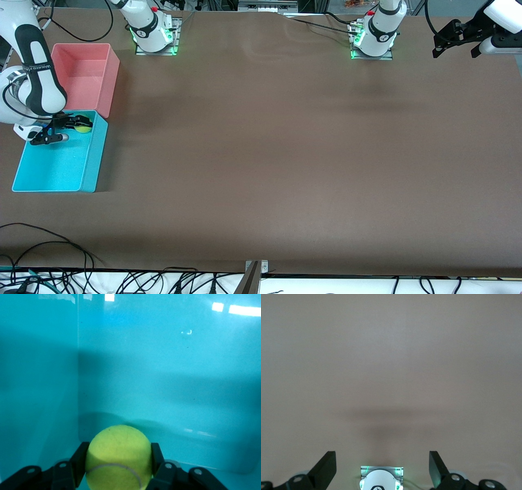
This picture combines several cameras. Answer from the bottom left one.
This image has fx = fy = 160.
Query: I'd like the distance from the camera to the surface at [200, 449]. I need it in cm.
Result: Around 18.8 cm.
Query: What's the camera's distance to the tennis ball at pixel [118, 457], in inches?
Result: Around 4.8 in.
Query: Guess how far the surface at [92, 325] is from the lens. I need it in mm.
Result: Around 162 mm.
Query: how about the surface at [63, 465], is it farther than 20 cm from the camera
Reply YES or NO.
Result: NO.
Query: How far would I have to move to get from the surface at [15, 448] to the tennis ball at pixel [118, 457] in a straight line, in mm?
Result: Around 78 mm.
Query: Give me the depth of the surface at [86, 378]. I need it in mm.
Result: Around 181 mm.
